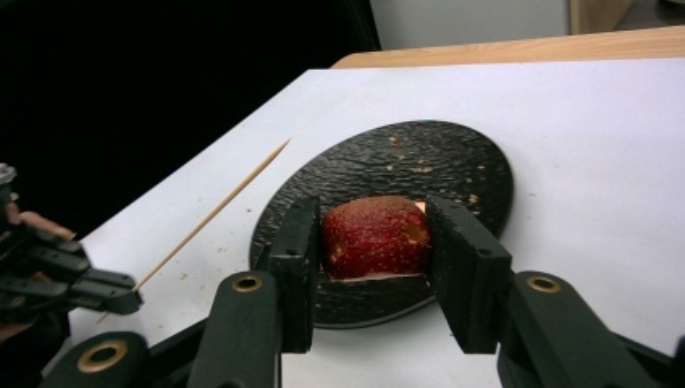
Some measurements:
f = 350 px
Looking at this photo, what's the depth of the red fruit chunk at (375, 235)?
a) 0.049 metres
b) 0.086 metres
c) 0.149 metres
d) 0.259 metres
Answer: b
Range to the skewer at (231, 198)?
a) 0.421 metres
b) 1.490 metres
c) 0.792 metres
d) 2.801 metres
Answer: a
Find the distance between point (330, 304) and the camera.
a) 0.059 metres
b) 0.221 metres
c) 0.143 metres
d) 0.092 metres
Answer: b
Which is closer to the camera if you compare point (579, 55) and point (42, 264)?
a) point (579, 55)
b) point (42, 264)
Answer: b
